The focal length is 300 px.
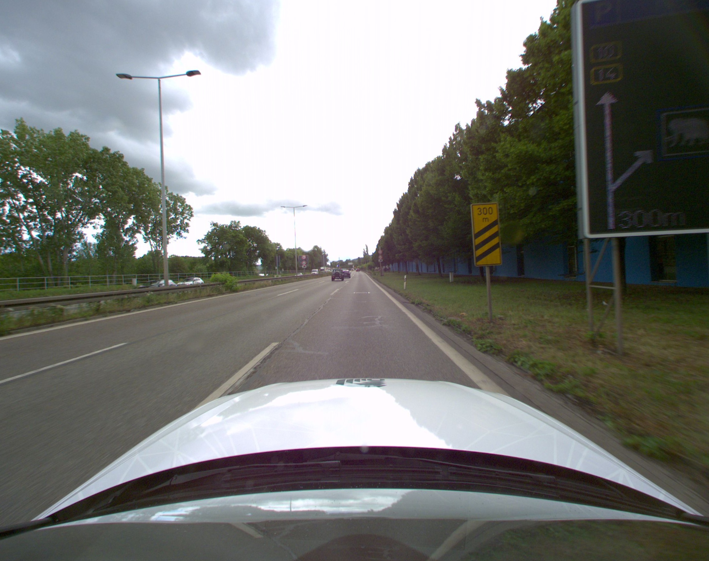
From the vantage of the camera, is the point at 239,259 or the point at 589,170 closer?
the point at 589,170

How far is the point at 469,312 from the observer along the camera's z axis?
29.9 ft

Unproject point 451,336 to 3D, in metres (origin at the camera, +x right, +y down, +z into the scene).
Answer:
(2.26, 1.26, 6.95)

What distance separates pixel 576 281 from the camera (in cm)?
2002

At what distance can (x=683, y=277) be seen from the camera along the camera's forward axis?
45.4 ft

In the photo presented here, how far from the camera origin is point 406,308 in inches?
463

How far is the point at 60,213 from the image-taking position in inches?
1301

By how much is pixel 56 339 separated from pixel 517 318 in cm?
1102

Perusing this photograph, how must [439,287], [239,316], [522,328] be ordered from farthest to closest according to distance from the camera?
[439,287]
[239,316]
[522,328]

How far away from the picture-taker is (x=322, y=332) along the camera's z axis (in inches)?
293

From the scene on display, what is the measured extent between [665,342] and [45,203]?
155ft

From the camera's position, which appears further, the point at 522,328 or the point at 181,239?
the point at 181,239

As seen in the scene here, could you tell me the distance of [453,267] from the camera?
158 ft

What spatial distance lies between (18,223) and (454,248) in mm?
46036

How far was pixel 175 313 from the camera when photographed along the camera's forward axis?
36.3ft

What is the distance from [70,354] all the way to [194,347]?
6.88 feet

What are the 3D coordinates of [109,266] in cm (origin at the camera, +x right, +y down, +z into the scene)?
(-3121, -183, 3806)

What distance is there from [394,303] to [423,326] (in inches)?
220

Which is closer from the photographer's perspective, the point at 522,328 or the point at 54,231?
the point at 522,328

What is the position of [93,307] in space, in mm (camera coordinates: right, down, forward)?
(-9162, 911, 10594)

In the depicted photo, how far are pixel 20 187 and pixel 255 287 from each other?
27492 millimetres

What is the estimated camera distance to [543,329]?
623 cm

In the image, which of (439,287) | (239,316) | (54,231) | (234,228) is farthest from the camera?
(234,228)
